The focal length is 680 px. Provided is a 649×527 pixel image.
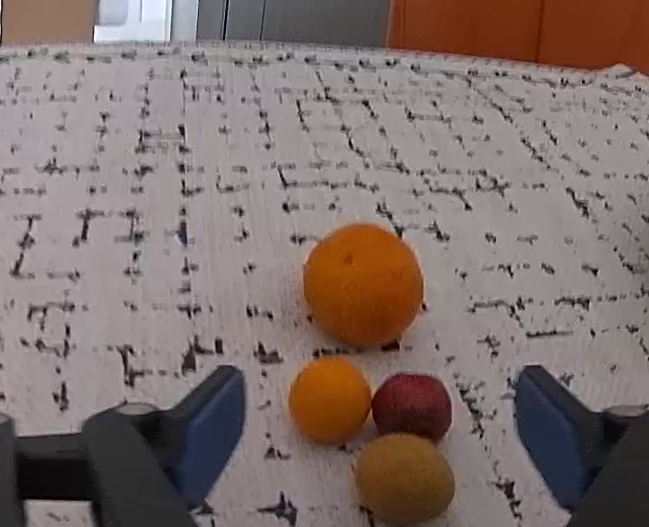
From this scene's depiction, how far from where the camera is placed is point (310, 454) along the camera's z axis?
0.646ft

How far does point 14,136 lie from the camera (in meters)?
0.319

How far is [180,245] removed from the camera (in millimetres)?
263

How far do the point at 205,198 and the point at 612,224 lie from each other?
0.661 ft

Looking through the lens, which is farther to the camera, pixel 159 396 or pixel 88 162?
pixel 88 162

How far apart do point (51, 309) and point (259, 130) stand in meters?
0.167

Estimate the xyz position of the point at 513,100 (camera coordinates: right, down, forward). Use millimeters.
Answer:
(128, -110, 435)

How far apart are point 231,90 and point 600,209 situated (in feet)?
0.738

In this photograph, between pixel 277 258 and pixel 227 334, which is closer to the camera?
pixel 227 334

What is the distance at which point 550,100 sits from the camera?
452 mm

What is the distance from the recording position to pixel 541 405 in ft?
0.385

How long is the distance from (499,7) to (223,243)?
59.5 centimetres

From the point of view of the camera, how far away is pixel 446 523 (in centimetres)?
18.1

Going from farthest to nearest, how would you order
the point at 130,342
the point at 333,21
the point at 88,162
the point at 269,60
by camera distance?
the point at 333,21 → the point at 269,60 → the point at 88,162 → the point at 130,342

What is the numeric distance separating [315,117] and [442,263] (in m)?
0.135

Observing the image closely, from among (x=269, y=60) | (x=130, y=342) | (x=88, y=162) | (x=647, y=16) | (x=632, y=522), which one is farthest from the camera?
(x=647, y=16)

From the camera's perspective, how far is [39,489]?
0.089 metres

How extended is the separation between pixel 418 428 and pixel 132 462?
122 millimetres

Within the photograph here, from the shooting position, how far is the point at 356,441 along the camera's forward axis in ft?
0.661

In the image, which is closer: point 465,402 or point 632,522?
point 632,522

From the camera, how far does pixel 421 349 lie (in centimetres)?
23.8

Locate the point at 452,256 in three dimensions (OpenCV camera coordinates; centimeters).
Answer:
(5.4, -0.3, 28.1)

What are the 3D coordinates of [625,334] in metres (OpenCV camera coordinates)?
(0.123, 0.030, 0.256)
